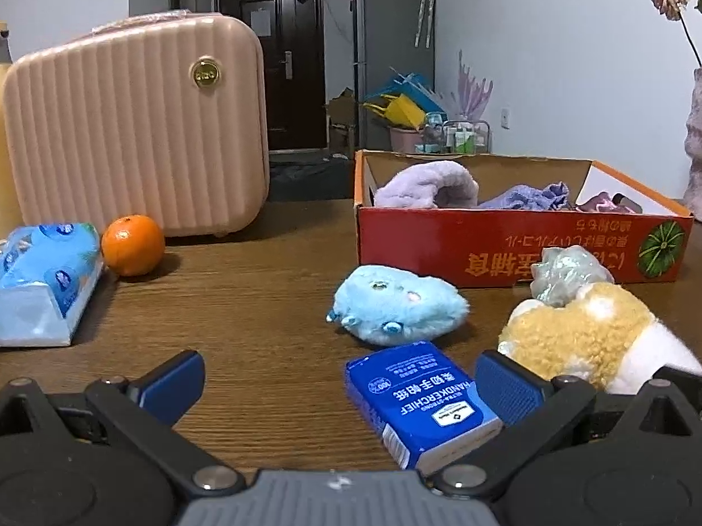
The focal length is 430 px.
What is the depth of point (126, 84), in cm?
36.0
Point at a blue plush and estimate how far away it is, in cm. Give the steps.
Position in the image: (389, 307)
Edge pixels: (334, 295), (461, 323)
Size in pixels = sqrt((461 - 334)^2 + (323 - 295)^2) = 130 px
Physical size ≈ 8.6 cm
Depth = focal length * physical size / size in pixels = 430 * 8.6 / 130 = 28.4 cm
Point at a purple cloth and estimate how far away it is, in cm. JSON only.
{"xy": [521, 197], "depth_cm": 39.8}
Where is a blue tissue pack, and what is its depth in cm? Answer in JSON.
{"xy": [29, 299], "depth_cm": 24.6}
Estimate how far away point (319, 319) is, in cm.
31.0
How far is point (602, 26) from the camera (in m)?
0.963
